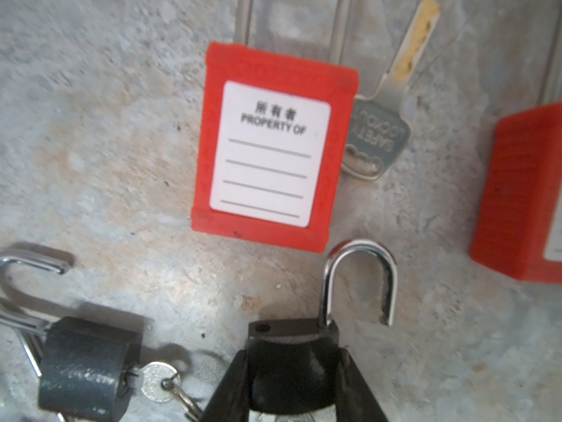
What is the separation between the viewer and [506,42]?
0.256 ft

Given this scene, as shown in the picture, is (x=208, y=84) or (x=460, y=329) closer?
(x=208, y=84)

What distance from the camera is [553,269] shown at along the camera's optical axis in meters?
0.07

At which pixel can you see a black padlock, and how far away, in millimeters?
(291, 341), 79 millimeters

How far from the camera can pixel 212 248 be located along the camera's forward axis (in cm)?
9.0

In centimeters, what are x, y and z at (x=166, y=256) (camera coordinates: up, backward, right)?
(-1.6, -9.0, -4.2)

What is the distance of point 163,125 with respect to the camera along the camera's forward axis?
0.277 feet

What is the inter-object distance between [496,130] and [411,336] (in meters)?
0.07

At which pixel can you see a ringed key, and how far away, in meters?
(155, 381), 0.091 meters

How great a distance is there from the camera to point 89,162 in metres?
0.09

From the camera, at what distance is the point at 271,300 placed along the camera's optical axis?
92 millimetres

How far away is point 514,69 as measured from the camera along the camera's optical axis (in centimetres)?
7.9

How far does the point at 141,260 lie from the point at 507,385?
0.15 m

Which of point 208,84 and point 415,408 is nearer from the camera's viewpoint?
point 208,84

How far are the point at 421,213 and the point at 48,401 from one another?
14.6cm

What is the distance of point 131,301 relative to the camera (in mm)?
93

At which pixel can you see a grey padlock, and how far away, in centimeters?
[85,371], 8.4 centimeters

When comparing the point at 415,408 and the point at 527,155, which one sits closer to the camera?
the point at 527,155

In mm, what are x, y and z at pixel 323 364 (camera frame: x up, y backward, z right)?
(-49, -81, 15)
